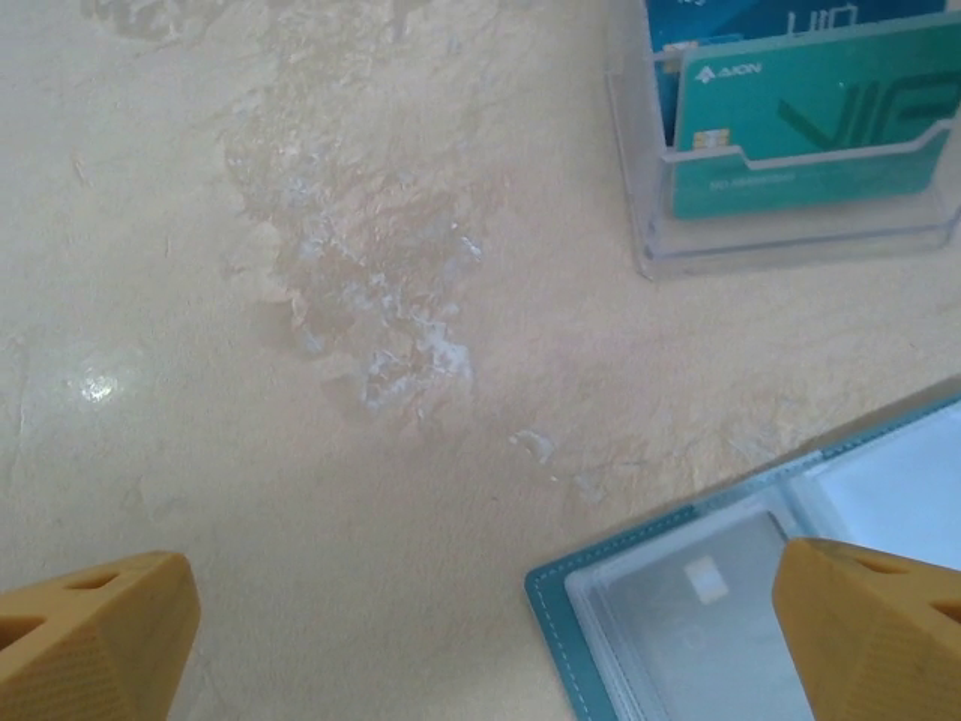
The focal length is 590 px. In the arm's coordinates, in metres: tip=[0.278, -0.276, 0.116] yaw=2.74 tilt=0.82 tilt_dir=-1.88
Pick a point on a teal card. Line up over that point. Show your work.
Teal card: at (829, 116)
Where the gripper would land: (507, 572)
Gap right in the picture: about 0.106 m
Gap up in the picture: about 0.134 m
Picture right, in the arm's axes = (cos(yaw), sin(yaw)) = (cos(2.74), sin(2.74)) = (-0.920, 0.391)
Picture up, in the arm's axes = (-sin(yaw), cos(yaw)) = (-0.391, -0.920)
Move = gap right * picture right + gap up * picture up = 0.106 * (-0.920, 0.391) + 0.134 * (-0.391, -0.920) = (-0.150, -0.082) m
New position = tip + move = (0.278, -0.276) + (-0.150, -0.082) = (0.128, -0.358) m
Length of the move = sqrt((-0.150)^2 + (-0.082)^2) = 0.171 m
Lined up to begin with (within 0.02 m)? 0.171 >= 0.02, so no
